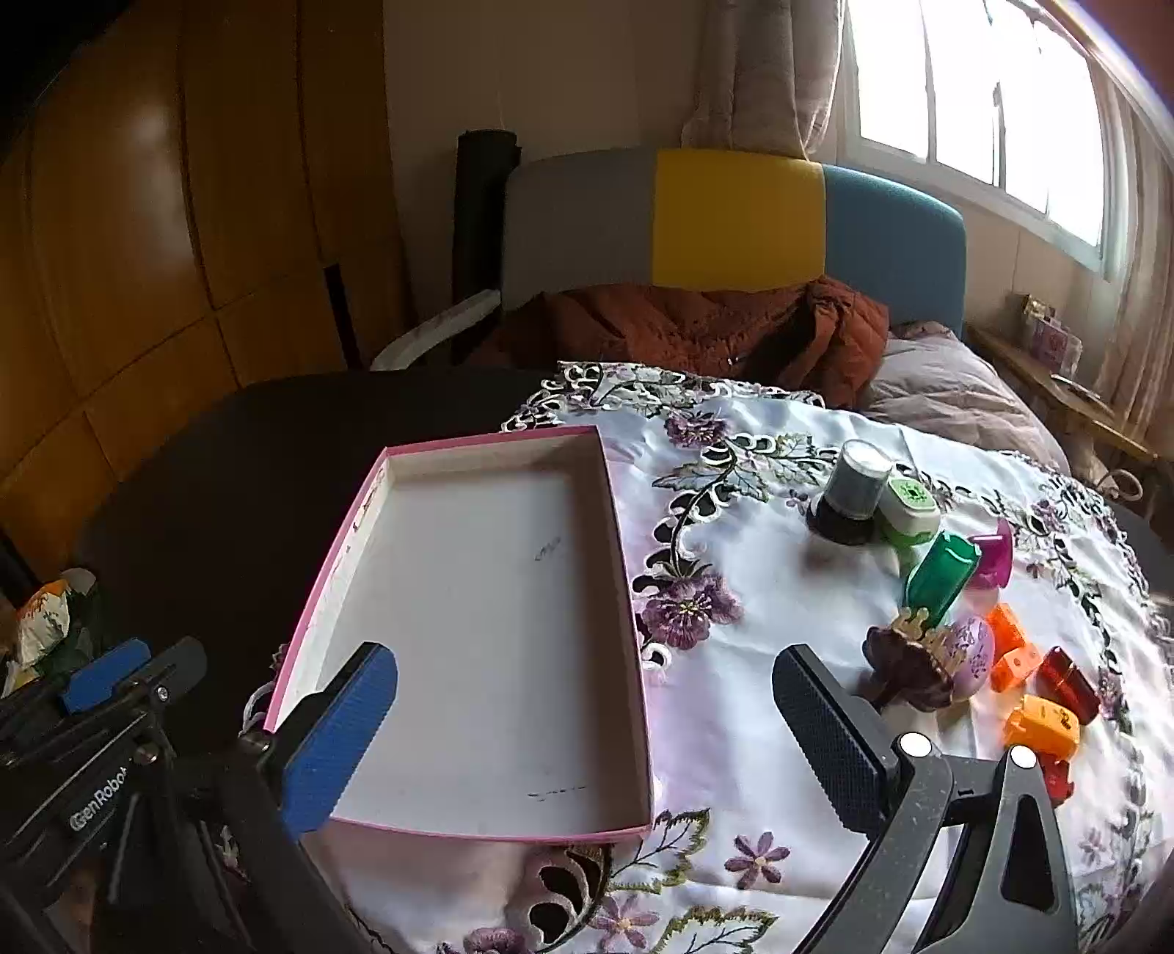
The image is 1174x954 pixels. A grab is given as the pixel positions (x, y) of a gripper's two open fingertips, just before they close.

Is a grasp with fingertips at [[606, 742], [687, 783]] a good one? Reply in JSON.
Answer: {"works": true}

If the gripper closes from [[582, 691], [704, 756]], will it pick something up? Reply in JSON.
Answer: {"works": true}

